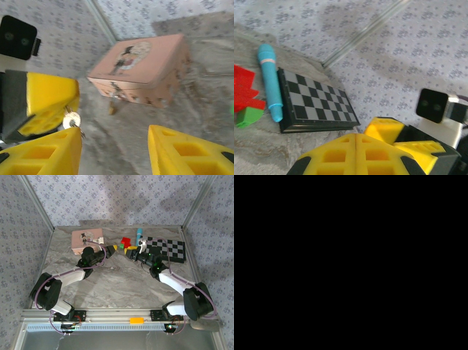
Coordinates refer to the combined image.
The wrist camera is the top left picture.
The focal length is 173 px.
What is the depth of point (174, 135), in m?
0.078
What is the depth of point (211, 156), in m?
0.061
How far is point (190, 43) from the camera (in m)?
0.518
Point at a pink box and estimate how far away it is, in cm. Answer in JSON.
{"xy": [147, 63], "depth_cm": 40.0}
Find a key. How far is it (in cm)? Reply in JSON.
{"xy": [72, 119], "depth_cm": 10.4}
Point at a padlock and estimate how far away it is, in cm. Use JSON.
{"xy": [112, 109], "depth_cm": 46.4}
